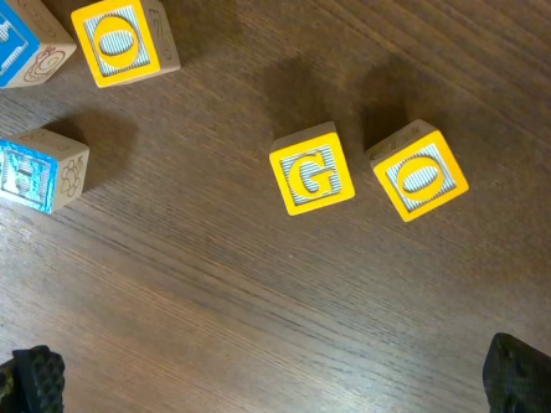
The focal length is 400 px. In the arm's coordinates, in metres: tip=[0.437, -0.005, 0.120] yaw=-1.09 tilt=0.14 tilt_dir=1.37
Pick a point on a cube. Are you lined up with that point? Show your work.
Cube: pixel (308, 161)
Spot straight below the gripper: (287, 202)
Gap right in the picture: about 0.010 m
Gap up in the picture: about 0.028 m
Picture right, in the arm's axes = (cos(yaw), sin(yaw)) = (cos(-1.09), sin(-1.09)) = (0.462, -0.887)
Picture up, in the arm's axes = (-sin(yaw), cos(yaw)) = (0.887, 0.462)
Move = gap right * picture right + gap up * picture up = 0.010 * (0.462, -0.887) + 0.028 * (0.887, 0.462) = (0.029, 0.004) m
Goal = tip + move = (0.437, -0.005) + (0.029, 0.004) = (0.466, -0.001) m
Distance to move = sqrt(0.029^2 + 0.004^2) = 0.029 m
Lined up (within 0.02 m)? 0.029 >= 0.02, so no
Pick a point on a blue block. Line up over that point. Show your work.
Blue block: pixel (25, 184)
Spot straight below the gripper: (287, 202)
Gap right in the picture: about -0.124 m
Gap up in the picture: about 0.014 m
Picture right, in the arm's axes = (cos(yaw), sin(yaw)) = (cos(-1.09), sin(-1.09)) = (0.462, -0.887)
Picture up, in the arm's axes = (-sin(yaw), cos(yaw)) = (0.887, 0.462)
Move = gap right * picture right + gap up * picture up = -0.124 * (0.462, -0.887) + 0.014 * (0.887, 0.462) = (-0.045, 0.116) m
Goal = tip + move = (0.437, -0.005) + (-0.045, 0.116) = (0.392, 0.111) m
Distance to move = sqrt((-0.045)^2 + 0.116^2) = 0.124 m
Lined up already (within 0.02 m)? 0.124 >= 0.02, so no
